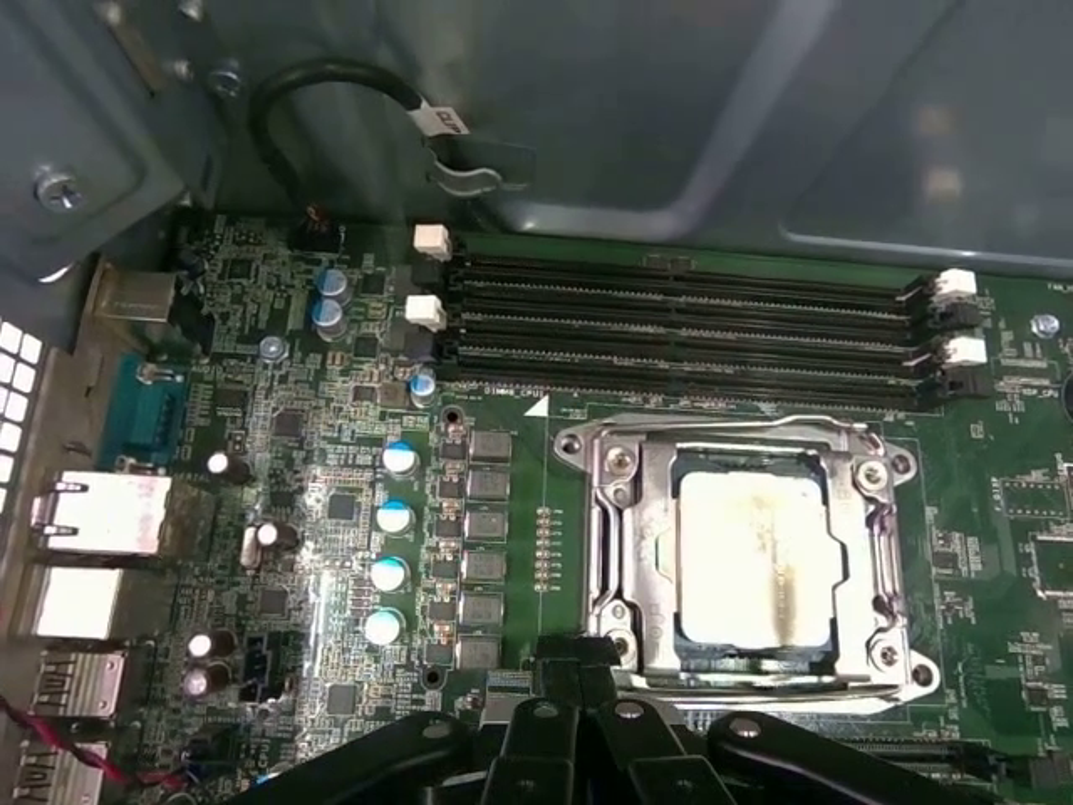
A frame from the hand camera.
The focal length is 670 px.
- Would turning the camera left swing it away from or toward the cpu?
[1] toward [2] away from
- 2
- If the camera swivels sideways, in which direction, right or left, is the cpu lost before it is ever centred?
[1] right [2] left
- 2
